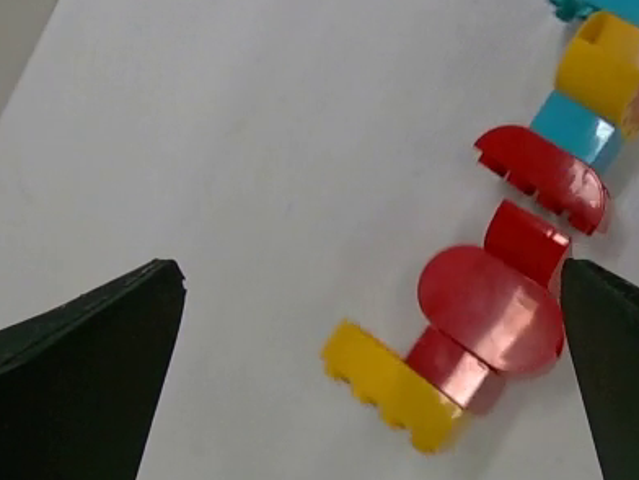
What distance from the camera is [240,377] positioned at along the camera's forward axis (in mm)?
379

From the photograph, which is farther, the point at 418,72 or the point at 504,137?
the point at 418,72

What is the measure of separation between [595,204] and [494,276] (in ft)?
0.162

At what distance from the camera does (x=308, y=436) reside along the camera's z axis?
0.353 metres

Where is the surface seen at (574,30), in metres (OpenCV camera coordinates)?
(0.126, -0.103, 0.297)

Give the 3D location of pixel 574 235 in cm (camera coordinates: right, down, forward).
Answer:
(12.0, -0.2, 29.0)

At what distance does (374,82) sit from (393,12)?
0.135ft

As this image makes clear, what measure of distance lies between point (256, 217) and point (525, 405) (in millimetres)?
184

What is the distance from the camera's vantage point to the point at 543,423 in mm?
291

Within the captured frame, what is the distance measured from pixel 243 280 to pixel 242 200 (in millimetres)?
48

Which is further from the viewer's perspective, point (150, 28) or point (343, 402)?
point (150, 28)

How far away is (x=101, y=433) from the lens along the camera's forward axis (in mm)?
119

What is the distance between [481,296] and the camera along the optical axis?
0.836 ft

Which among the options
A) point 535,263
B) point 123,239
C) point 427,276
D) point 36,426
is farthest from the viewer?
point 123,239

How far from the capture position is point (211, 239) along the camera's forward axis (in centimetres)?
39.9

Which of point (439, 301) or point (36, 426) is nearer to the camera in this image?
point (36, 426)

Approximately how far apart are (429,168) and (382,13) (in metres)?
0.096

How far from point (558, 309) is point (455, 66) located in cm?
14.8

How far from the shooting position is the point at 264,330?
0.374 m

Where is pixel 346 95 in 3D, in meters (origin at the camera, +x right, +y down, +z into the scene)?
(0.016, -0.082, 0.360)

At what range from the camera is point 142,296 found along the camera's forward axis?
0.444 feet

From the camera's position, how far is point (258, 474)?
36.7 centimetres

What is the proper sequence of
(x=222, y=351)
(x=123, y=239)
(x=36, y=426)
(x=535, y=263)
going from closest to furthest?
(x=36, y=426), (x=535, y=263), (x=222, y=351), (x=123, y=239)
